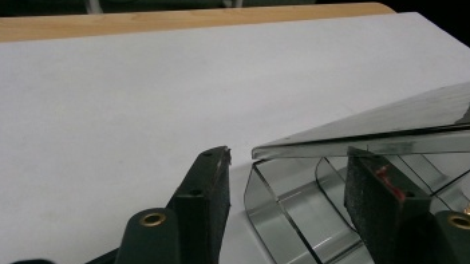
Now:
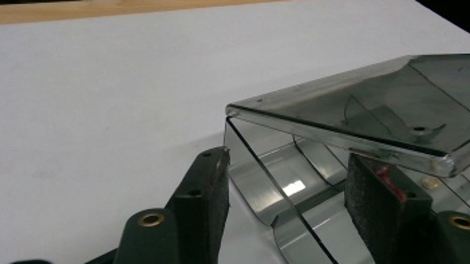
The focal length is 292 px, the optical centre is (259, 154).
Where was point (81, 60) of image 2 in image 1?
[95, 85]
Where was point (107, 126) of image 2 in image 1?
[122, 161]
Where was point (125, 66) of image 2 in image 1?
[140, 92]
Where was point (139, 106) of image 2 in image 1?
[156, 138]
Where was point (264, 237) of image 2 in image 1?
out of view
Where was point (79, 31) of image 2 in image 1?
[94, 51]
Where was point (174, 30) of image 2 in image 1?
[191, 51]
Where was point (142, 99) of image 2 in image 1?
[159, 131]
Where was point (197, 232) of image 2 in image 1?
on the gripper
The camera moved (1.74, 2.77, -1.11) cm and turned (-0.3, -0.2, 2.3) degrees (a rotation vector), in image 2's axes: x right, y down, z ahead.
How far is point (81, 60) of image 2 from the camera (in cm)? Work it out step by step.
In image 1: (95, 85)
Lens distortion: small
Corrected for the turn = (95, 85) rotated by (0.3, 0.2, -2.3) degrees = (93, 90)
Shift in y = 90 - 60 = 30 px
Pixels from centre = 90 - 154 = -64 px
Depth = (focal length * move down - pixels from centre * move ahead) / shift = (292 * 2.77 - (-64) * (-1.11)) / 30 = (808.84 - 71.04) / 30 = 737.8 / 30 = 24.6 cm
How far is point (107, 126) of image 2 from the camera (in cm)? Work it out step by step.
In image 1: (122, 161)
Lens distortion: small
Corrected for the turn = (122, 161) rotated by (0.3, 0.2, -2.3) degrees = (124, 165)
Shift in y = 165 - 126 = 39 px
Pixels from centre = 165 - 154 = 11 px
Depth = (focal length * move down - pixels from centre * move ahead) / shift = (292 * 2.77 - 11 * (-1.11)) / 39 = (808.84 - (-12.21)) / 39 = 821.05 / 39 = 21.1 cm
